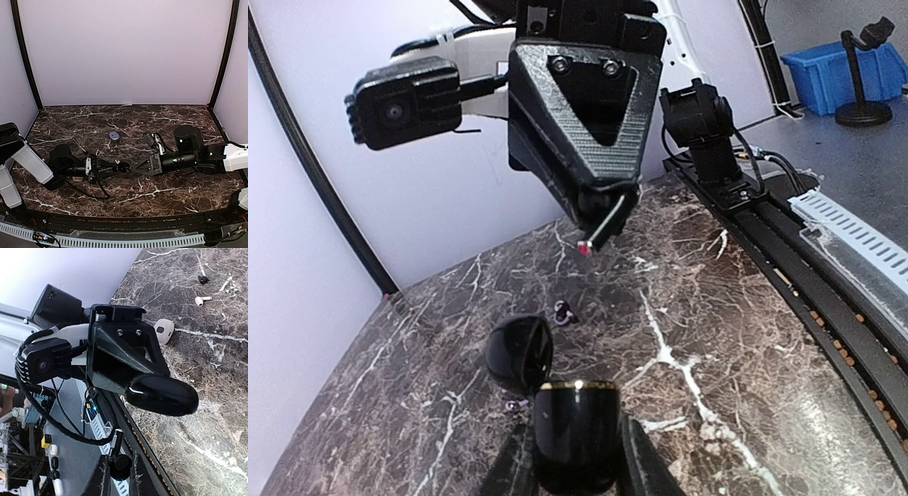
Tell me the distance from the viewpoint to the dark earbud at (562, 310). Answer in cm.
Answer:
The dark earbud at (562, 310) lies at roughly 38.3 cm from the camera.
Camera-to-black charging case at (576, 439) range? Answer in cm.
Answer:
The black charging case at (576, 439) sits 7.0 cm from the camera.
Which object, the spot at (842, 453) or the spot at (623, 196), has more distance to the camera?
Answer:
Between the spot at (623, 196) and the spot at (842, 453), the one that lies farther from the camera is the spot at (842, 453).
